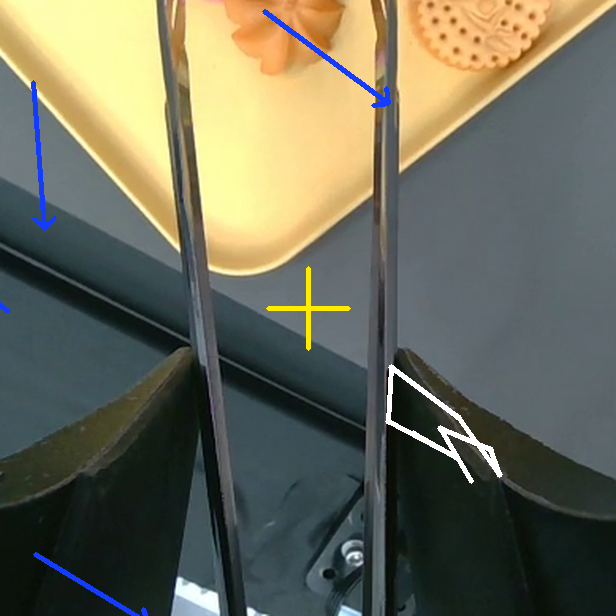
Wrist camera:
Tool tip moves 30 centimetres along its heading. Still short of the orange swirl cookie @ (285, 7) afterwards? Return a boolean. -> false
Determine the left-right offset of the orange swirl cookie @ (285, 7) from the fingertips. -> Estimate: 0.4 centimetres left.
